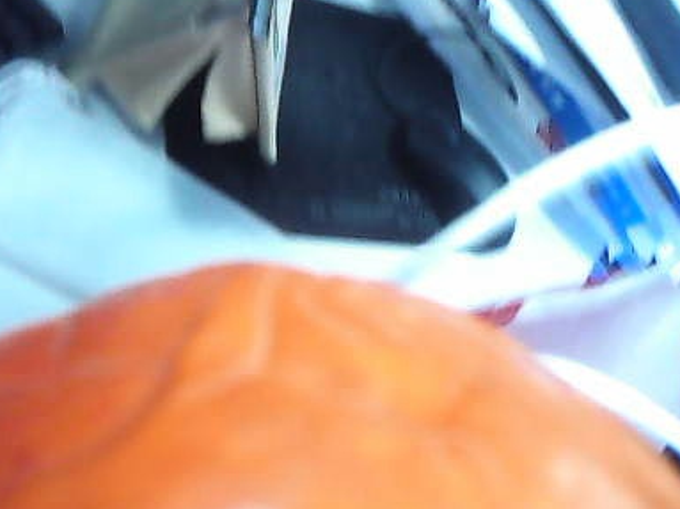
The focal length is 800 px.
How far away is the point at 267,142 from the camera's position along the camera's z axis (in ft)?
1.657

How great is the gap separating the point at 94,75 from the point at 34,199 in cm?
7.9

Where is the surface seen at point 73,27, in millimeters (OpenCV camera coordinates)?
(-161, -138, 498)

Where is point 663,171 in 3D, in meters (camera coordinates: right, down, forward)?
(0.248, -0.064, 0.613)

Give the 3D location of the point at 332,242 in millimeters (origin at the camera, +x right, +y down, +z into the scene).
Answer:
(-5, -8, 542)

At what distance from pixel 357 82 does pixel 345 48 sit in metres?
0.029

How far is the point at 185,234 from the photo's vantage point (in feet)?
1.587

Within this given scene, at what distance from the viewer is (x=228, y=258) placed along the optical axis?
0.494 metres

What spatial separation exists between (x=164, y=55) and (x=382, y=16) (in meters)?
0.263

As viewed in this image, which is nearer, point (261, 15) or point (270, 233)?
point (261, 15)

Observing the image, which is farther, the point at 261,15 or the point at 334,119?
the point at 334,119

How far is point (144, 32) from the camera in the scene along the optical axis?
0.444 m

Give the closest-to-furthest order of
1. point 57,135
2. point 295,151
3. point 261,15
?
point 261,15, point 57,135, point 295,151

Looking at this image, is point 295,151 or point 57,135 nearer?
point 57,135

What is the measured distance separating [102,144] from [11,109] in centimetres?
5.6

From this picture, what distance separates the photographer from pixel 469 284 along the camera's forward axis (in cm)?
59.4

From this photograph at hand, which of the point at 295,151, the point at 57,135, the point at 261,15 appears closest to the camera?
the point at 261,15

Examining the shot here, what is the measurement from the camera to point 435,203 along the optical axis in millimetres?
600

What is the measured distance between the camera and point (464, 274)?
595 millimetres

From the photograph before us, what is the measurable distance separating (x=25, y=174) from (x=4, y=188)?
0.014m

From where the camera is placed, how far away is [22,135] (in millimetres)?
447

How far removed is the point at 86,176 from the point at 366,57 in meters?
0.255

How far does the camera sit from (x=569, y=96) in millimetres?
630
